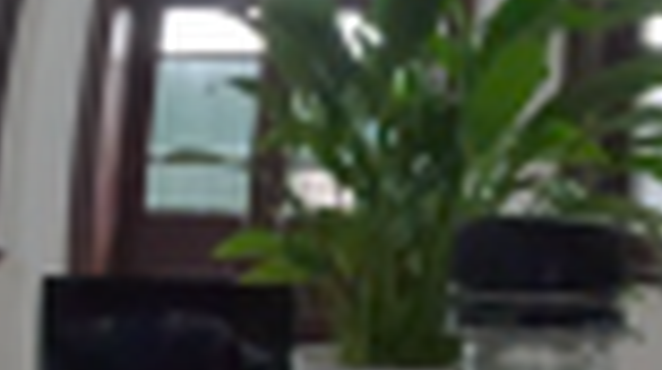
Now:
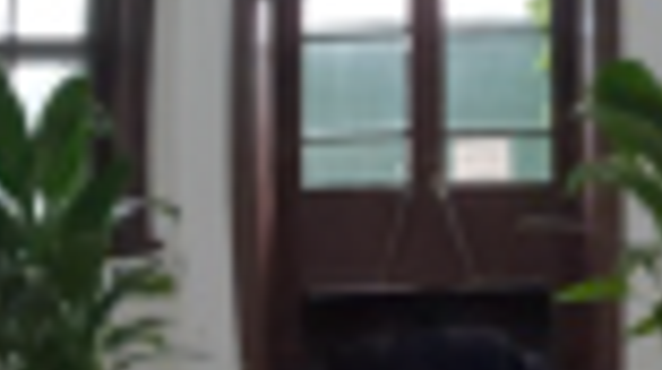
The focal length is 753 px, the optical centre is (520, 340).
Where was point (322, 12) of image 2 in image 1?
[182, 31]
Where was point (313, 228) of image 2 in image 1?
[151, 250]
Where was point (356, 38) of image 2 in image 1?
[212, 59]
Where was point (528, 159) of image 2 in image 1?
hidden
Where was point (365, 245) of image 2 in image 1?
[200, 271]
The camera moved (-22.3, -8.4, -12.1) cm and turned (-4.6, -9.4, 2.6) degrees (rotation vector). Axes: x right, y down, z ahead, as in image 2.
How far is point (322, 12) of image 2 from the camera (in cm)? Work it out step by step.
Same point in image 1: (182, 31)
Lens distortion: too large to triangulate
Depth by eye: about 355.8 cm
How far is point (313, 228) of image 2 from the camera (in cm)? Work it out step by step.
Same point in image 1: (151, 250)
Lens distortion: too large to triangulate
Depth by eye: about 379.2 cm
